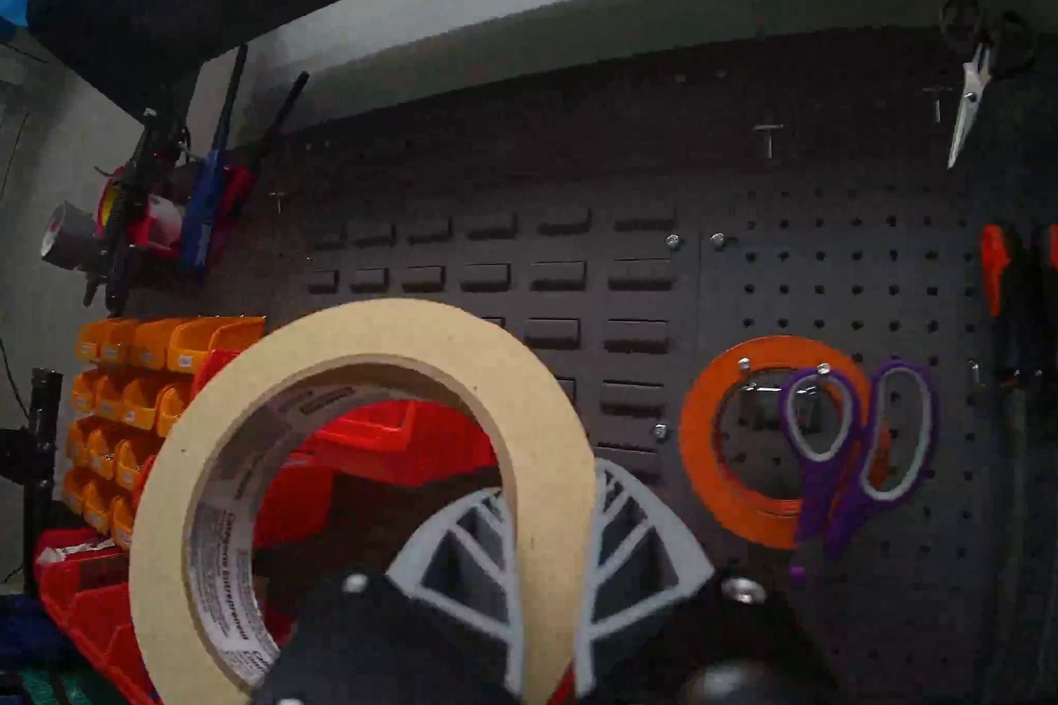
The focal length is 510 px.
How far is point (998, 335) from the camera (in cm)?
28.2
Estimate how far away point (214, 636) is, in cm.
9.4
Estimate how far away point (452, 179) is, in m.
0.507
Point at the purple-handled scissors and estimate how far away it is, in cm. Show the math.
Pixel: (840, 498)
Edges: (801, 465), (934, 446)
Apparent span = sqrt((934 - 801)^2 + (465 - 446)^2) = 134 px
Physical span: about 6.3 cm
Depth = focal length * physical span / apparent span = 510 * 6.3 / 134 = 24.0 cm
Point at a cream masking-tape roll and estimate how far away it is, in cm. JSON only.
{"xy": [345, 358], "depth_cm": 11.8}
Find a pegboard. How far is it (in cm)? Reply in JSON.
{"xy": [526, 204], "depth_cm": 46.6}
